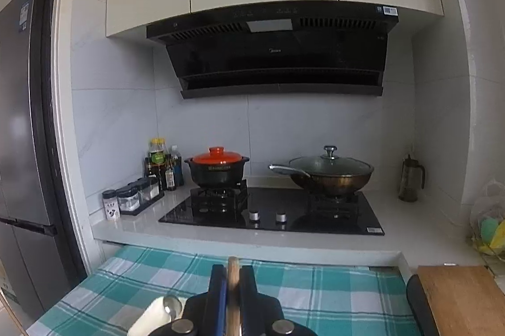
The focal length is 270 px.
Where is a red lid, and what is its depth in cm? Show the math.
Location: (217, 156)
Endpoints: (196, 155), (241, 155)
Apparent span = 241 - 196 = 45 px
Real span: about 17.2 cm
Distance from the camera = focal length * real span / apparent span = 270 * 17.2 / 45 = 103.2 cm
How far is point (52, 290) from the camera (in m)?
1.091
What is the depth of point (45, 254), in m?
1.007
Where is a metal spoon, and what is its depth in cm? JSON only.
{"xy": [172, 306], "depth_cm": 44.2}
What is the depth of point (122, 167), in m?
1.103
